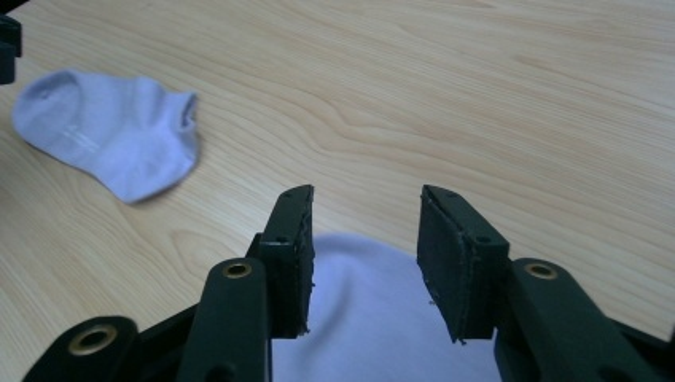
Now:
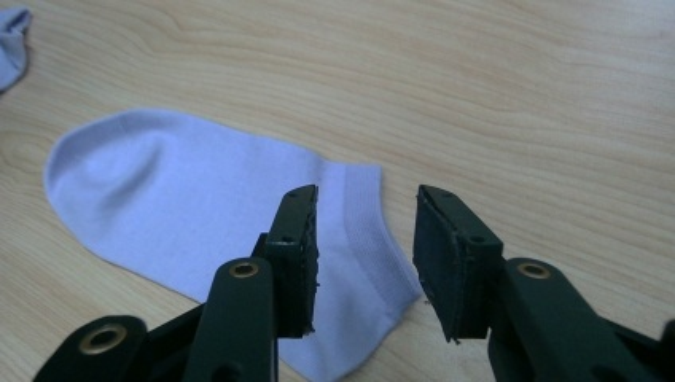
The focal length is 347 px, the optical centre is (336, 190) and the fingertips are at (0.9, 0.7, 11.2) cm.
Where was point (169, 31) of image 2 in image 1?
[334, 124]
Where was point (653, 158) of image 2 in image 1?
out of view
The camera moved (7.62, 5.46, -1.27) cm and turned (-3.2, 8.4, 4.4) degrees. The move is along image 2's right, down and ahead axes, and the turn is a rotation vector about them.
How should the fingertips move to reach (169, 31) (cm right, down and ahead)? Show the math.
In image 1: (334, 124)
Lens distortion: small
With the camera's turn undone = (334, 124) rotated by (3.2, -8.4, -4.4) degrees = (276, 105)
Parallax in x = 276 - 169 = 107 px
Pixels from centre = 276 - 336 = -60 px
Depth = (focal length * move right - pixels from centre * move ahead) / parallax = (347 * 7.62 - (-60) * (-1.27)) / 107 = (2644.14 - 76.2) / 107 = 2567.94 / 107 = 24.0 cm
Right of the camera ≈ -11.6 cm
Down from the camera ≈ -11.1 cm
From the fingertips = (right, down, depth) - fingertips = (-11.6, -11.1, 24.0) - (0.9, 0.7, 11.2) = (-12.5, -11.8, 12.8) cm
Between the fingers? no
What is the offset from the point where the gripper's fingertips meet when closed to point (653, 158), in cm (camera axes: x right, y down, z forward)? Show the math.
In image 1: out of view, so can't triangulate
Depth ≈ 16.1 cm
Right of the camera = (x - centre x) * depth / focal length = (653 - 336) * 16.1 / 347 = 14.7 cm
Down from the camera = (y - centre y) * depth / focal length = (158 - 190) * 16.1 / 347 = -1.5 cm
From the fingertips = (right, down, depth) - fingertips = (14.7, -1.5, 16.1) - (0.9, 0.7, 11.2) = (13.8, -2.2, 4.9) cm
Between the fingers? no
